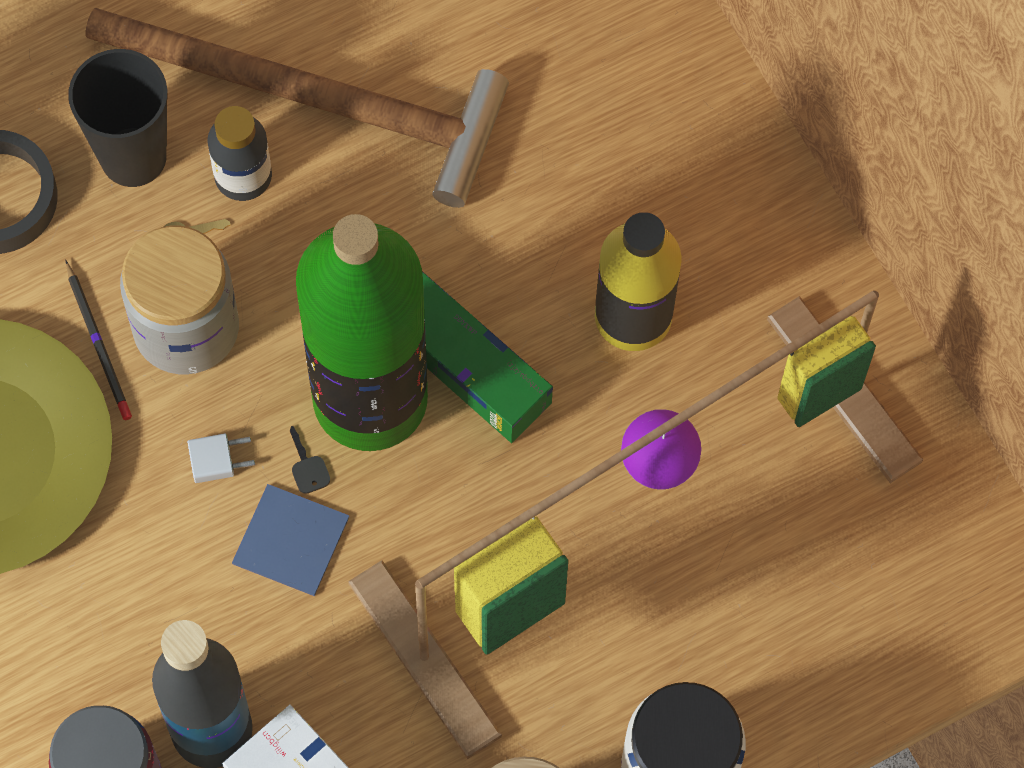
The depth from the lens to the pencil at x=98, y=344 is 8 feet.
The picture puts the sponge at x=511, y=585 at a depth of 7 feet.
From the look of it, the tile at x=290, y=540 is 8 feet from the camera.
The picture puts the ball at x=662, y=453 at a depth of 7 feet.
